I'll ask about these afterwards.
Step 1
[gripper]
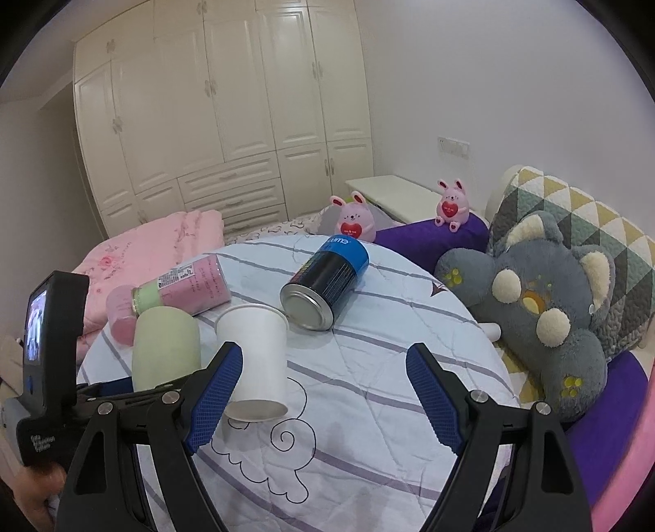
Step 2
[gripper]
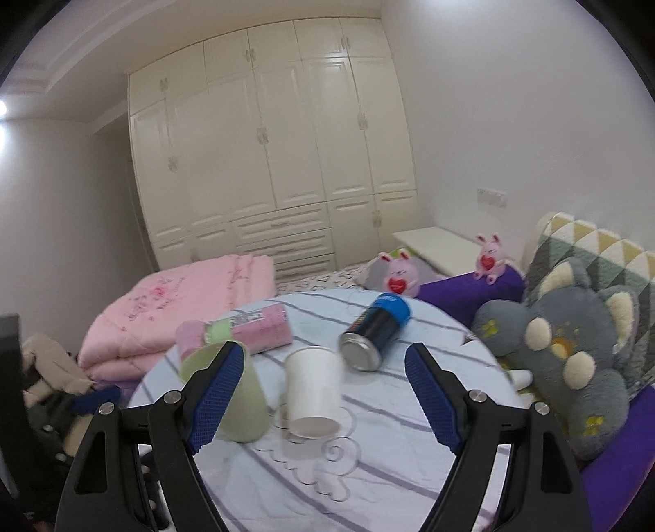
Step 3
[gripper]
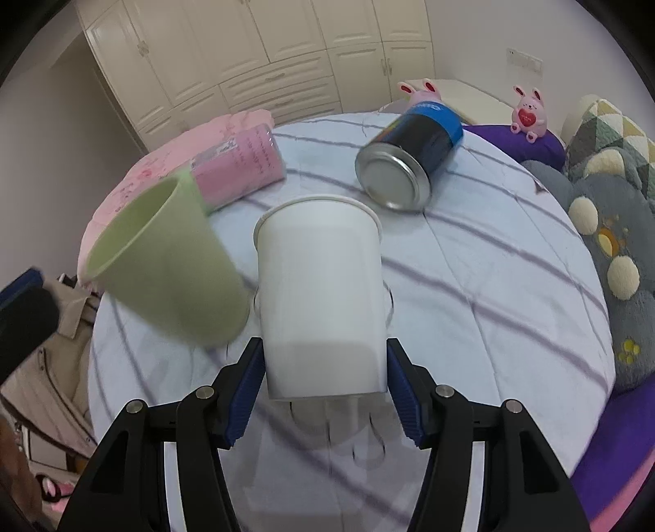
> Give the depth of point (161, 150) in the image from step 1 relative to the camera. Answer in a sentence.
The camera's distance to point (161, 150) in the image from step 1 comes out to 140.6 centimeters.
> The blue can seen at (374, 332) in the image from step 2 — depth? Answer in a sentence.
The camera's distance to the blue can seen at (374, 332) in the image from step 2 comes out to 30.8 centimeters.
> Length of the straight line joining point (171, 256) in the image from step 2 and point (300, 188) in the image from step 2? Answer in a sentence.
The 3D distance between point (171, 256) in the image from step 2 and point (300, 188) in the image from step 2 comes to 126.2 centimeters.
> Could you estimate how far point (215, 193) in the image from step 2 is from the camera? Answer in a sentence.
Point (215, 193) in the image from step 2 is at a depth of 180.7 centimeters.
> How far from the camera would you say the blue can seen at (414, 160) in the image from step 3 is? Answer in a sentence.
From the lens, the blue can seen at (414, 160) in the image from step 3 is about 14.9 centimeters away.
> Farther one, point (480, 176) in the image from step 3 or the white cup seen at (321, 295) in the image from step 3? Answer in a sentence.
Comparing point (480, 176) in the image from step 3 with the white cup seen at (321, 295) in the image from step 3, the object at greater depth is point (480, 176) in the image from step 3.
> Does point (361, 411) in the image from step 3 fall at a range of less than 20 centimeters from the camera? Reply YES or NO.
YES.
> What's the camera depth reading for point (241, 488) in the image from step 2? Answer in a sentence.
From the lens, point (241, 488) in the image from step 2 is about 17.9 centimeters away.
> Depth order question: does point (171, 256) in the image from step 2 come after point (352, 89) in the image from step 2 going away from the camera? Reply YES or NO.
YES.
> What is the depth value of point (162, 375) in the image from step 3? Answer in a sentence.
The camera sees point (162, 375) in the image from step 3 at a depth of 16.0 centimeters.
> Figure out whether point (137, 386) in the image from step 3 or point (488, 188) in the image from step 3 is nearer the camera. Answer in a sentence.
Between point (488, 188) in the image from step 3 and point (137, 386) in the image from step 3, the one that comes first in depth is point (137, 386) in the image from step 3.
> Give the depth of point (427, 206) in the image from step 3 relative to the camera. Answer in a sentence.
Measured from the camera, point (427, 206) in the image from step 3 is 19.0 centimeters away.
